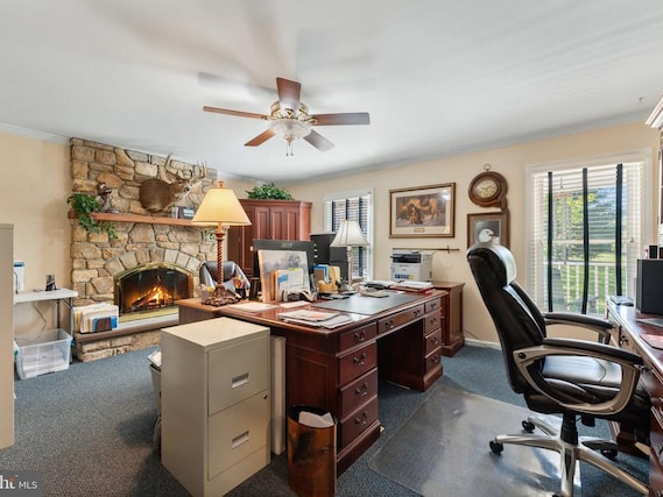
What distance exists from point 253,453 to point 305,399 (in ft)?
1.22

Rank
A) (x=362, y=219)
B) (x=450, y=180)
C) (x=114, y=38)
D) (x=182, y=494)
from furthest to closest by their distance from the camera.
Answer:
(x=362, y=219) → (x=450, y=180) → (x=114, y=38) → (x=182, y=494)

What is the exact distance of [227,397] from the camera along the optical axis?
147 cm

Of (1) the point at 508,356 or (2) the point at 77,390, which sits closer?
(1) the point at 508,356

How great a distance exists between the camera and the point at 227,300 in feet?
7.13

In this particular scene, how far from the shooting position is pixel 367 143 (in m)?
3.67

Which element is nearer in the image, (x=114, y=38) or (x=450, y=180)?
(x=114, y=38)

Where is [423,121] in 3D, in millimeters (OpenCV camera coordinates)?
(927, -1276, 3022)

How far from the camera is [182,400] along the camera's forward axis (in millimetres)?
1501

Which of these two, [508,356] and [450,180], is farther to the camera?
[450,180]

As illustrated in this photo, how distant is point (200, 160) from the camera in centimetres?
444

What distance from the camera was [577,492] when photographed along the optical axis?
1484 millimetres

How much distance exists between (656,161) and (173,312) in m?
5.66

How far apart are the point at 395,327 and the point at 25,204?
4092 millimetres

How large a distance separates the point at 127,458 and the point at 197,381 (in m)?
0.85

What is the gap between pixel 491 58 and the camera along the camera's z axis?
1986 millimetres

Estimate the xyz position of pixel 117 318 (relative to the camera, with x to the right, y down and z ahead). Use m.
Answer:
(-2.45, 0.80, 3.48)

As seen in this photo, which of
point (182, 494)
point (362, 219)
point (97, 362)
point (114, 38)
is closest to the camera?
point (182, 494)

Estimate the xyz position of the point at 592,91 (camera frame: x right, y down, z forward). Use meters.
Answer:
(2.10, -1.26, 2.40)

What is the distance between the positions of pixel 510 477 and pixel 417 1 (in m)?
2.53

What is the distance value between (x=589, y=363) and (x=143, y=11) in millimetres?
3162

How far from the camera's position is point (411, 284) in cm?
289

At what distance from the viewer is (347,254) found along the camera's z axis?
2979mm
